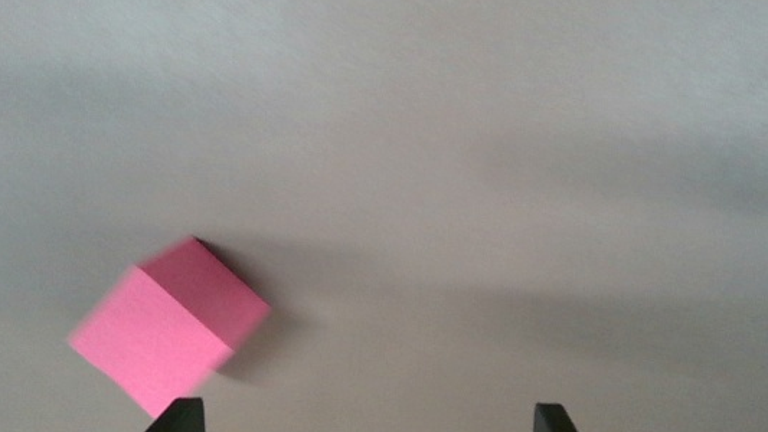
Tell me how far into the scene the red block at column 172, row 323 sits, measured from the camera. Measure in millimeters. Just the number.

270

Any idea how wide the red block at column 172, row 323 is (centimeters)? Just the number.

8

